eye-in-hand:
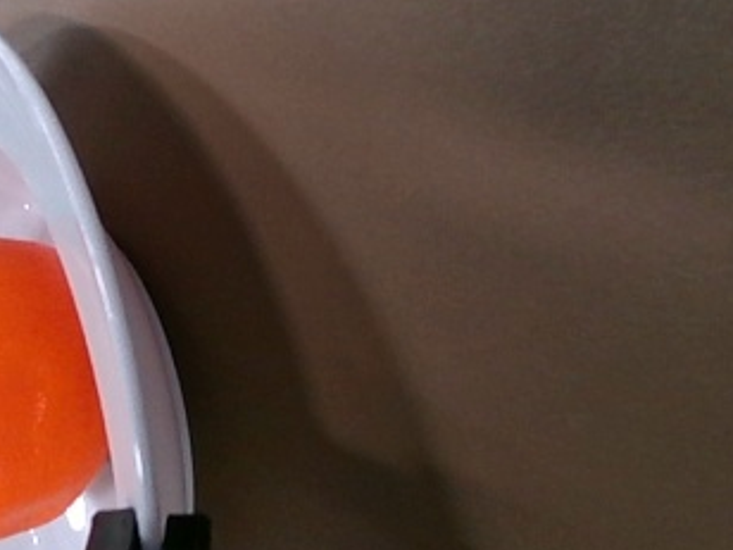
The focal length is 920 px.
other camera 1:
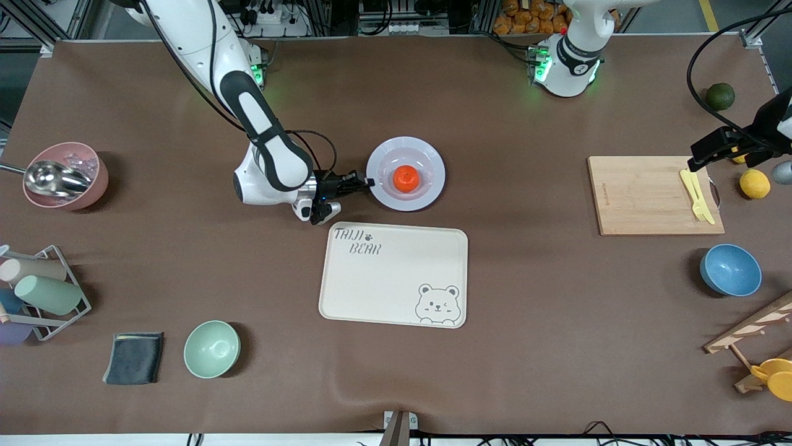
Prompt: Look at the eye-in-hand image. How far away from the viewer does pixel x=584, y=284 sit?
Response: 12.7 centimetres.

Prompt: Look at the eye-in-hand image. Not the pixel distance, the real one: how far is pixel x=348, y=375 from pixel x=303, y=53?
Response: 5.8 centimetres.

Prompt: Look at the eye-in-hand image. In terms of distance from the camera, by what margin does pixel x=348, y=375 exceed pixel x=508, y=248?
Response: 3.5 centimetres.

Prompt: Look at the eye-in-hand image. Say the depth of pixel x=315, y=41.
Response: 15.2 centimetres.

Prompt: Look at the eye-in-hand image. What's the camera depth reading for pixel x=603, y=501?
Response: 13.4 centimetres.

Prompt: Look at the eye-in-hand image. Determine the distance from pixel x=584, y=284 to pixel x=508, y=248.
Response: 1.3 centimetres.

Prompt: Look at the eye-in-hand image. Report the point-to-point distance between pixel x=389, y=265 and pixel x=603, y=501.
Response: 4.7 centimetres.

